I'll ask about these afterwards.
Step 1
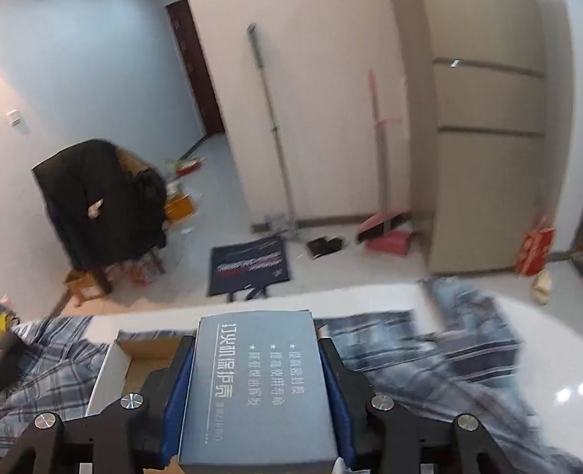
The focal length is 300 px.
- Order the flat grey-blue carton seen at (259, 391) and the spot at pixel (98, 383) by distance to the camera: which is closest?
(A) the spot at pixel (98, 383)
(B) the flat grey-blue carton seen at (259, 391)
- B
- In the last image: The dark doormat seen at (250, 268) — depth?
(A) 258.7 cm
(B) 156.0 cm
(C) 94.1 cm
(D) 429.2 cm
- B
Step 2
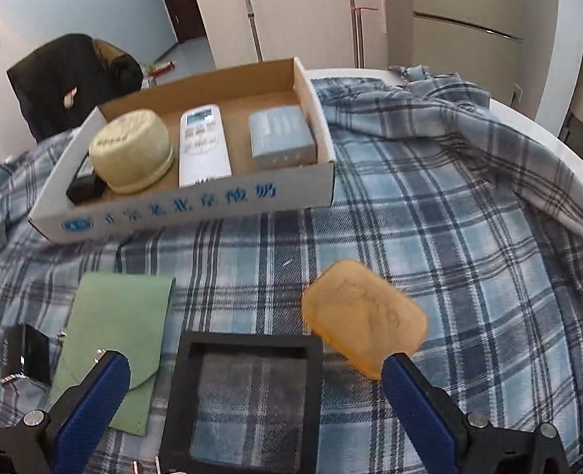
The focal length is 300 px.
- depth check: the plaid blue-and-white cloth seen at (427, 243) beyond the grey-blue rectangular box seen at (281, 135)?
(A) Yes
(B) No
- B
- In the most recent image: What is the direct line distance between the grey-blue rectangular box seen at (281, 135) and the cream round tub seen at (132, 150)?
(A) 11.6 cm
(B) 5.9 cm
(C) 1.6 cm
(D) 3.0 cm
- A
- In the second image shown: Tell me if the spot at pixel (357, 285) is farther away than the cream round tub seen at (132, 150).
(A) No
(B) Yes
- A
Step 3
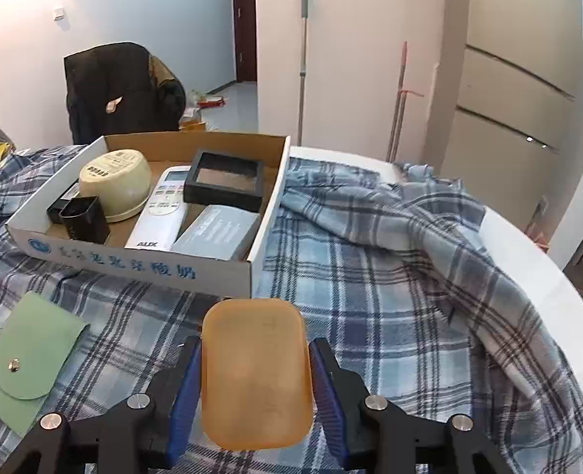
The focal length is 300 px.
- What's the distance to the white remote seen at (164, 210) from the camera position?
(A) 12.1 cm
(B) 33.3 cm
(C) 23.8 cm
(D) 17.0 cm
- C
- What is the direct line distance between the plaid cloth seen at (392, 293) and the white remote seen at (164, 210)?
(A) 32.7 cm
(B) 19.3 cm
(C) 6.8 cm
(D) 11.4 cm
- B
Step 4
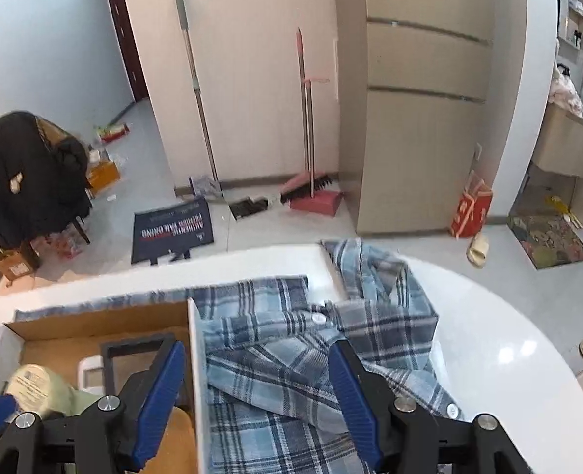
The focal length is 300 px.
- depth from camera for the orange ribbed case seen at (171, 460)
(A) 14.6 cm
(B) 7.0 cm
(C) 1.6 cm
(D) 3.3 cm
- A
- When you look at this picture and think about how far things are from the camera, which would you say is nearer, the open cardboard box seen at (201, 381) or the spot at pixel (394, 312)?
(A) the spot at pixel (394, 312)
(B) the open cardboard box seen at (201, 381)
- B
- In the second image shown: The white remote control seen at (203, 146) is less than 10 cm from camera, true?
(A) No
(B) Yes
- A
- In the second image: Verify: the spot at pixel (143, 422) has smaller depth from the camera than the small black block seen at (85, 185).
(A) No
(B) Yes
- B
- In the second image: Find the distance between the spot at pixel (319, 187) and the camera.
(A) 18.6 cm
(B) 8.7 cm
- A
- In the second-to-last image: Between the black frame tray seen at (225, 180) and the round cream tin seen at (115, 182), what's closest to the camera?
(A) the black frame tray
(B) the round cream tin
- B
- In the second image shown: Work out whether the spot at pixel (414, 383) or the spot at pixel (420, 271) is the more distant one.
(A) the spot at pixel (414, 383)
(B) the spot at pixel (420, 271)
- B
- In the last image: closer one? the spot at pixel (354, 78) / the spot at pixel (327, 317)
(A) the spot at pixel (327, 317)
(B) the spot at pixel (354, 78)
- A
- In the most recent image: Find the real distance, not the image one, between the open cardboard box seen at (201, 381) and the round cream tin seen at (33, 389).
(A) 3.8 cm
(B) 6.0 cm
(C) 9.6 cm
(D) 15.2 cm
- D
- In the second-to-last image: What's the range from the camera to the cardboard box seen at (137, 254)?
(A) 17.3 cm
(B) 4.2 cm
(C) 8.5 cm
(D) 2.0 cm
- A
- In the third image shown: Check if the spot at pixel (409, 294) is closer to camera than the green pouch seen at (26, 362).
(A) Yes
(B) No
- B
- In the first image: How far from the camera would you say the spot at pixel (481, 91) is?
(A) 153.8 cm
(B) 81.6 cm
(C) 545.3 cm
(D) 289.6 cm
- B
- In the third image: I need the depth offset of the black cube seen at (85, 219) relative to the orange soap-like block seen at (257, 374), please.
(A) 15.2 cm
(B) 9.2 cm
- B
